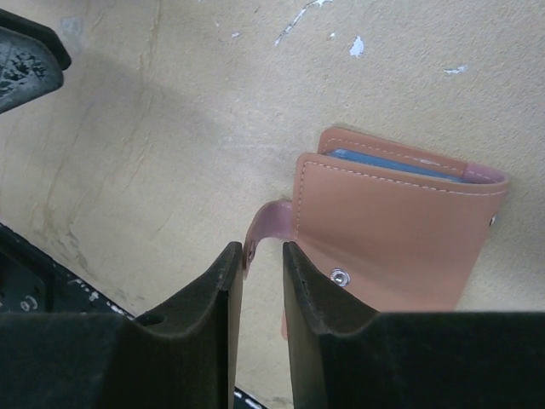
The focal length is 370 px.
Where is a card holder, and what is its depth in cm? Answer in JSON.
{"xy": [387, 226], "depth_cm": 14.6}
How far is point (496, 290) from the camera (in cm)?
15.9
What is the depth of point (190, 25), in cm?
16.7
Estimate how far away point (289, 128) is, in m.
0.167
